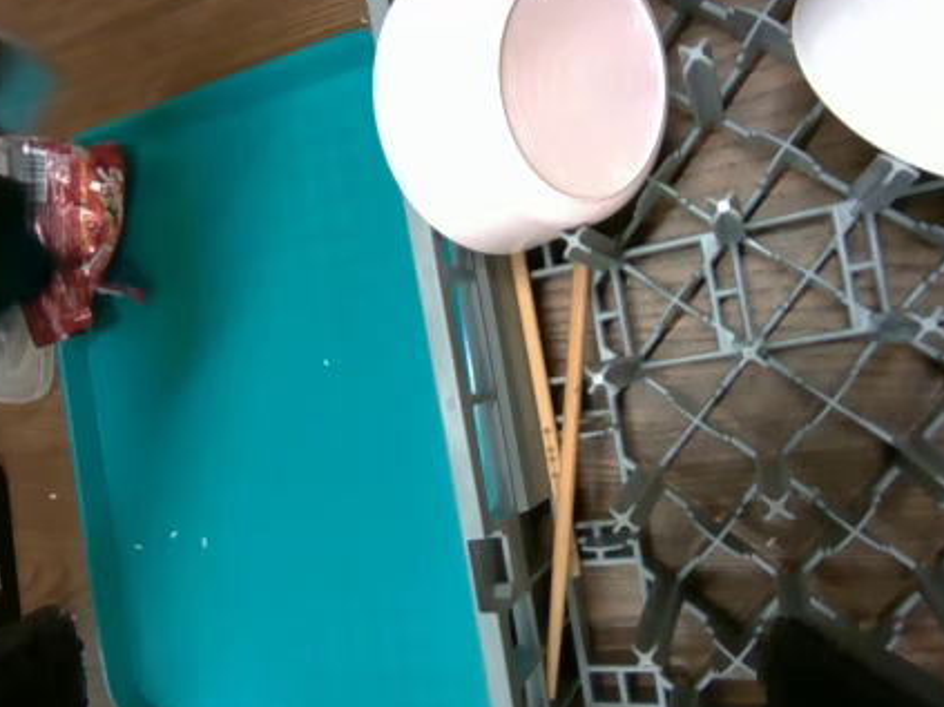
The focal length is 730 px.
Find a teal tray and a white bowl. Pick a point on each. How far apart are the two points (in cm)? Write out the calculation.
Teal tray: at (284, 607), depth ≈ 44.4 cm
White bowl: at (523, 85), depth ≈ 23.8 cm
Gap across the image ≈ 26.4 cm
Depth gap = 44.4 − 23.8 = 20.6 cm
Distance = √(gap across the image² + depth gap²) = √(26.4² + 20.6²) = 33.5 cm
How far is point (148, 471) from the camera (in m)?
0.48
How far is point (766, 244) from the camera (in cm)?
31.5
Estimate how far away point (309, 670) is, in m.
0.44
